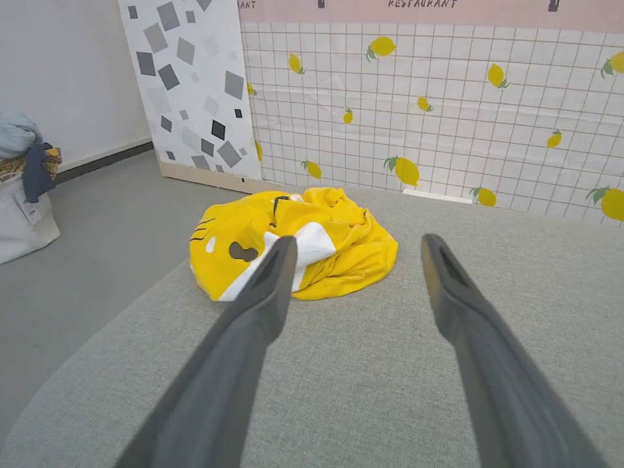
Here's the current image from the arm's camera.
### delta depth point column 200, row 75 vs point column 450, row 399, in cm? Leave out the unit.
91.0

### Where along the depth axis is point column 353, row 177, counting from the camera, in cm? Leave out the unit.
107.5

### Work out how far point column 254, row 19 is from point column 33, row 147. I need it in cm. Leave out the unit.
77.1

### Can you estimate how far point column 200, row 75 is from point column 524, row 276, in cm? Leave out the unit.
118.8

### So how far away from us is point column 33, row 147 in this picture, in cm? Leave out the unit.
100.4

### How much distance separates the camera from point column 101, row 347, in cm? Leave out the unit.
31.0

